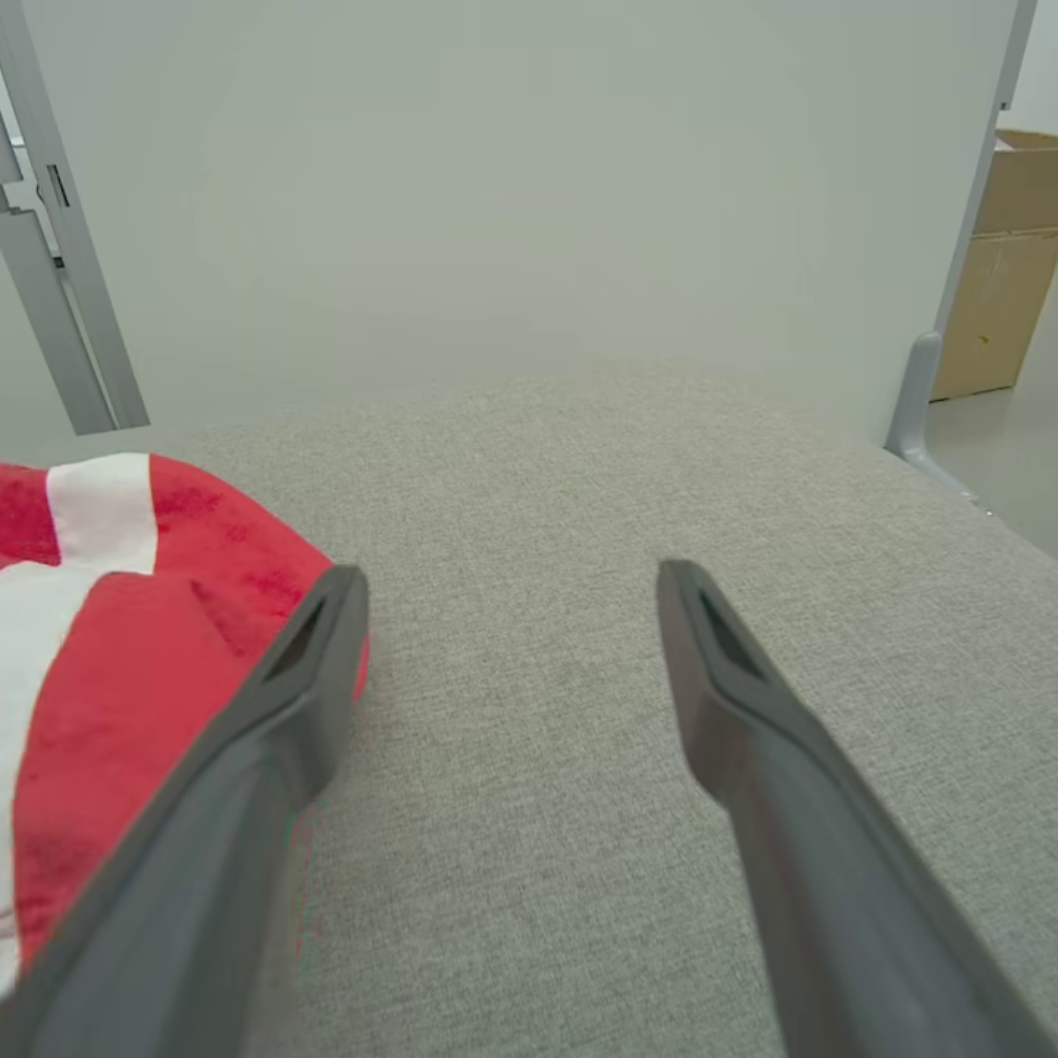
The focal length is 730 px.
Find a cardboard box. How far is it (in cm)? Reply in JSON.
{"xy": [1044, 174], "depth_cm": 116.8}
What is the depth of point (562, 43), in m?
0.663
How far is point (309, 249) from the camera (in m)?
0.710
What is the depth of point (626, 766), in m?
0.232
